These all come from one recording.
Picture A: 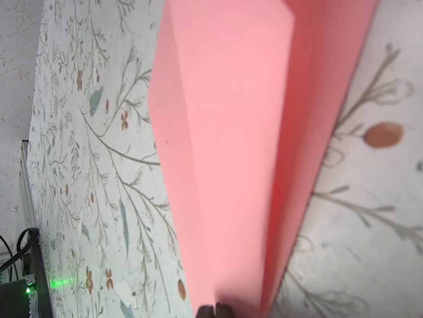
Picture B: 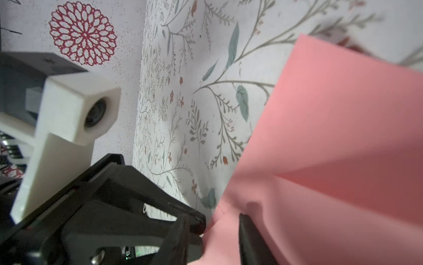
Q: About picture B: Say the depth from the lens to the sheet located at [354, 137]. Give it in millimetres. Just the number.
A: 54
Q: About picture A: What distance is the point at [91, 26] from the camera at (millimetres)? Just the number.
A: 222
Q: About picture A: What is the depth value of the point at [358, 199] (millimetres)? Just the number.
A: 63
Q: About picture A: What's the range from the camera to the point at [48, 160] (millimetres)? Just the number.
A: 344
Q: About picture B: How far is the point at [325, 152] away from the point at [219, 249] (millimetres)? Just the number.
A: 93
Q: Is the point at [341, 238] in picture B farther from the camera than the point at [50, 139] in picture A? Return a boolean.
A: false
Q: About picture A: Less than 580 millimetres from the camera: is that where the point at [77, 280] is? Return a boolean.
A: true
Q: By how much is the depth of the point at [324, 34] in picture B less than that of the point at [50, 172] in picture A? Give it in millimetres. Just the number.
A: 268
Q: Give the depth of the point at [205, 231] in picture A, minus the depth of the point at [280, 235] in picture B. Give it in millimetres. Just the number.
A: 27
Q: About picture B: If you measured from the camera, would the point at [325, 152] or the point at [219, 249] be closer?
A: point at [325, 152]
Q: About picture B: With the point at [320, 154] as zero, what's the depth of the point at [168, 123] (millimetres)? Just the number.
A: 185
